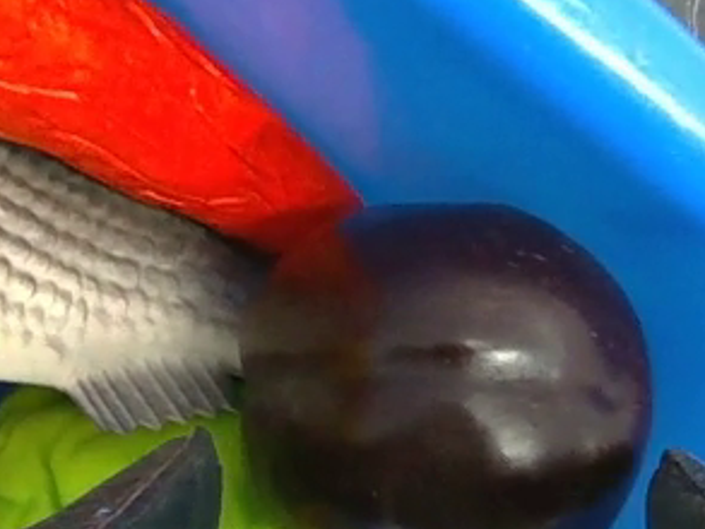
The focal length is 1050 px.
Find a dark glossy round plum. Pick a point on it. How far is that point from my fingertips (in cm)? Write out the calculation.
Where the fingertips would meet: at (427, 466), depth ≈ 14.9 cm
Dark glossy round plum: at (441, 335), depth ≈ 13.6 cm
Ahead = object depth - fingertip depth = 13.6 - 14.9 = -1.3 cm
Right of the fingertips ≈ 0.2 cm
Down from the fingertips ≈ -1.9 cm
Straight-line distance = √(ahead² + right² + down²) = √((-1.3)² + 0.2² + (-1.9)²) = 2.3 cm
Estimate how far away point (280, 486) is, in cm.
15.2
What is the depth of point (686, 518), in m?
0.124
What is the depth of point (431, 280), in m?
0.139
